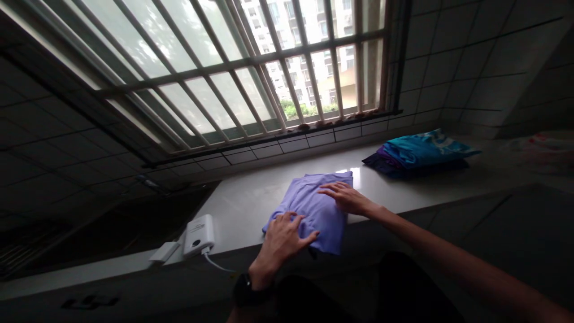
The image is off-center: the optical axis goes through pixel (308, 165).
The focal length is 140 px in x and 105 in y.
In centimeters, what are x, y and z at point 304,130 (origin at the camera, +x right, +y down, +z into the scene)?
(-2.0, -23.6, 70.9)

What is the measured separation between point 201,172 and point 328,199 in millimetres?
721

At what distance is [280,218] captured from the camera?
0.34 m

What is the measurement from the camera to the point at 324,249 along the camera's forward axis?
33.6 cm

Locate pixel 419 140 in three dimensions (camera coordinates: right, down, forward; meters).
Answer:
(0.374, -0.114, 0.476)

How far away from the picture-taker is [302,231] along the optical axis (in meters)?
0.36

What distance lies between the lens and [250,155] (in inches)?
30.23

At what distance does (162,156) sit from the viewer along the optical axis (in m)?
0.71

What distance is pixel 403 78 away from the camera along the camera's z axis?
0.60m

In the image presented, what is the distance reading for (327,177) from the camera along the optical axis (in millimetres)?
551

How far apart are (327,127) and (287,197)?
1.609ft

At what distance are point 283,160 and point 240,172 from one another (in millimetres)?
239

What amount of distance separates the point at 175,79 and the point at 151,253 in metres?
0.76

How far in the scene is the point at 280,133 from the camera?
0.71 m

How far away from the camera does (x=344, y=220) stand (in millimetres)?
376

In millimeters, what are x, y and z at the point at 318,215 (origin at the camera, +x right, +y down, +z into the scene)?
(27, 187, 401)
